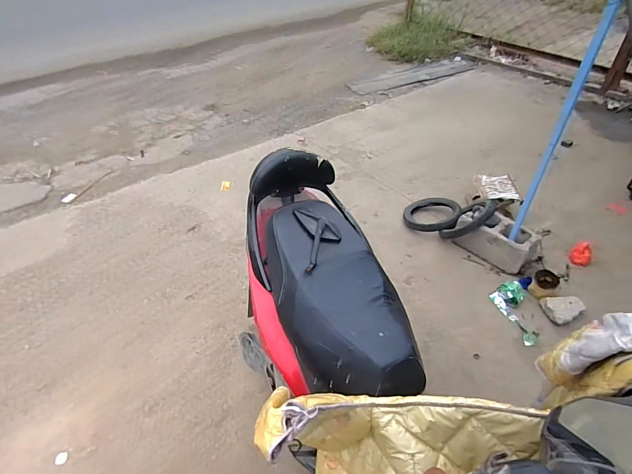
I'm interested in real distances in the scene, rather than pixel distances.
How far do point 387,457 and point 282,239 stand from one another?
21.79 inches

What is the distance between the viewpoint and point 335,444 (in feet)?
2.745

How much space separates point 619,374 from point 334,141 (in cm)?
195.7

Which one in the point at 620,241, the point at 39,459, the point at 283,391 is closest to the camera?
the point at 283,391

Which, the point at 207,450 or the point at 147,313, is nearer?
the point at 207,450

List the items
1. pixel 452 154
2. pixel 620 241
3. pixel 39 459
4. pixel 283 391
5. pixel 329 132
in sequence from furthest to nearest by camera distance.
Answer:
pixel 329 132 > pixel 452 154 > pixel 620 241 > pixel 39 459 > pixel 283 391

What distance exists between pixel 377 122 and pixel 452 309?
1344 millimetres

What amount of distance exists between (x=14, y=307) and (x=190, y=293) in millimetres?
712

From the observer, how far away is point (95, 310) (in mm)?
1590

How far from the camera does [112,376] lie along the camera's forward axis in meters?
1.414

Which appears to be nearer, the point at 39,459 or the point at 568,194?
the point at 39,459

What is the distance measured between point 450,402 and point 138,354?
1.207 m

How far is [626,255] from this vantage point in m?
1.423

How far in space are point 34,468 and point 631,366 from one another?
1.566 m

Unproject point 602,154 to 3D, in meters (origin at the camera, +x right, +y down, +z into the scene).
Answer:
(1.244, -0.356, 1.654)

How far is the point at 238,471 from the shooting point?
1203mm

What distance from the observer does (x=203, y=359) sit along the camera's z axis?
4.768ft

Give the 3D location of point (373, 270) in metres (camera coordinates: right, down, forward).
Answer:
(0.151, 0.086, 0.996)

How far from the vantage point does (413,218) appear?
71.75 inches

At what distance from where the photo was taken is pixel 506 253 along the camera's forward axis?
1.504 m

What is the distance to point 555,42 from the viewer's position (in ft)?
7.549

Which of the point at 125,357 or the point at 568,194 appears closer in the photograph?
the point at 125,357

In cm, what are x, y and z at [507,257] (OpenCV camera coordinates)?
(76.0, 8.1, 150.6)
